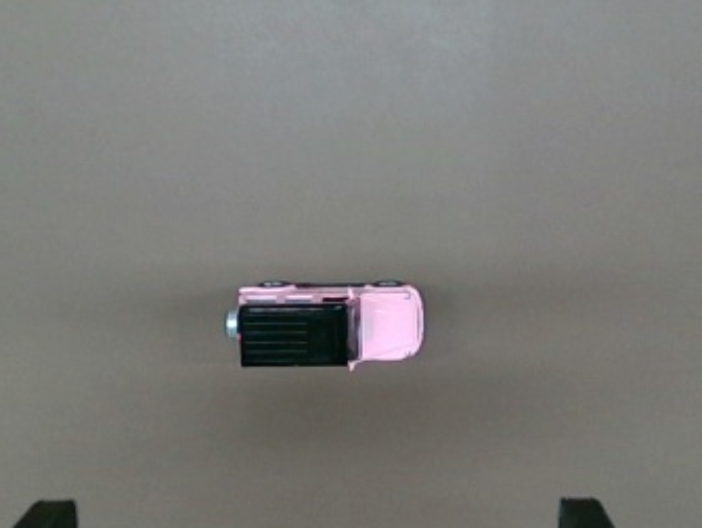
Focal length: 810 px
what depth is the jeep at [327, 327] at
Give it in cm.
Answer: 53.0cm
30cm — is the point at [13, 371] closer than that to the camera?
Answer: Nope
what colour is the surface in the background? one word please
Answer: grey
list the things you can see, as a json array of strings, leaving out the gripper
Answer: ["toy car", "plain surface"]
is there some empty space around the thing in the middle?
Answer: yes, the surface around it is clear.
